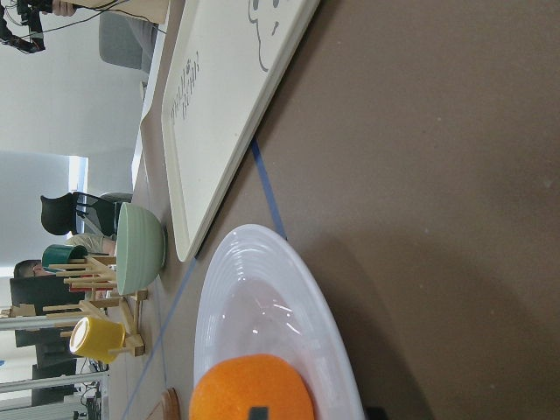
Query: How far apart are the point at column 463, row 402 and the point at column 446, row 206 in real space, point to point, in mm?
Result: That's roughly 69 mm.
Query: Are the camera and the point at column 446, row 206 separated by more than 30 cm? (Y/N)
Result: N
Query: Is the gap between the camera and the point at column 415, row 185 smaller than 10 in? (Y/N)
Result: Y
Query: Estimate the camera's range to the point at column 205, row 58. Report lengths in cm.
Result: Roughly 43.4 cm.
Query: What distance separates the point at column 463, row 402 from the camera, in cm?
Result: It's 14.0 cm away.
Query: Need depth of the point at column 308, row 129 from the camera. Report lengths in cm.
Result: Somewhere near 24.1 cm.
